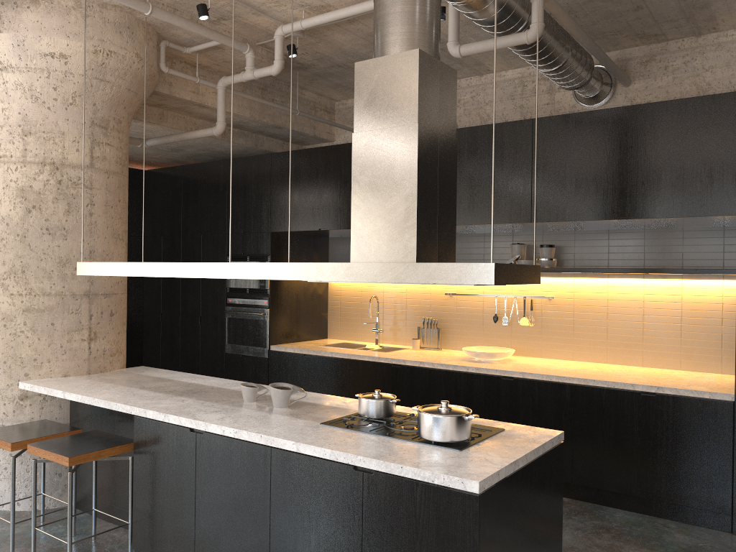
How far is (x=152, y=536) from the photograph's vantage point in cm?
358

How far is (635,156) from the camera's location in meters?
4.72

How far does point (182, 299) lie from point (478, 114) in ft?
13.3

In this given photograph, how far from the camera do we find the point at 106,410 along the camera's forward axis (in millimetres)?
4420

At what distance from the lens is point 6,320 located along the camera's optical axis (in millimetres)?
4581

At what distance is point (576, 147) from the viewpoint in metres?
4.97

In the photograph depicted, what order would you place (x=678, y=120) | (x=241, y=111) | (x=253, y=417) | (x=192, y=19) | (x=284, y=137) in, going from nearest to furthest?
(x=253, y=417) → (x=678, y=120) → (x=192, y=19) → (x=241, y=111) → (x=284, y=137)

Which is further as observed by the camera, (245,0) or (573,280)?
(573,280)

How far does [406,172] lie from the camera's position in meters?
2.97

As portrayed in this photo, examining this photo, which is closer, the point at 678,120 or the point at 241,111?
the point at 678,120

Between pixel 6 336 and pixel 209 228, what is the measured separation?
3.09 meters

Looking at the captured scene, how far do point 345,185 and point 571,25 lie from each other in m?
2.63

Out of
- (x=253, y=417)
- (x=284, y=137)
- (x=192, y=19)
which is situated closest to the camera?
(x=253, y=417)

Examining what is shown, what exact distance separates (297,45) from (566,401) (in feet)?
11.9

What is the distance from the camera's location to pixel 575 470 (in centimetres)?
496

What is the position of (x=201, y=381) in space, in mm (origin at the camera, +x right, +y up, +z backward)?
(-1194, -756, -4576)

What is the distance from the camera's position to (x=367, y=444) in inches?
116

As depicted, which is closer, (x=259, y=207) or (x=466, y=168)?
(x=466, y=168)

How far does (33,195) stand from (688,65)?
5.35m

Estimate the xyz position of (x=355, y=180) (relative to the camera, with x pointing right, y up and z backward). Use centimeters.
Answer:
(-6, 47, -314)

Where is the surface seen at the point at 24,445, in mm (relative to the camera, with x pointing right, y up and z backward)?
(-2079, -1025, -3862)

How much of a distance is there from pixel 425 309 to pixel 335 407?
327 cm

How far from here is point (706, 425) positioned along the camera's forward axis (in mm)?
4435
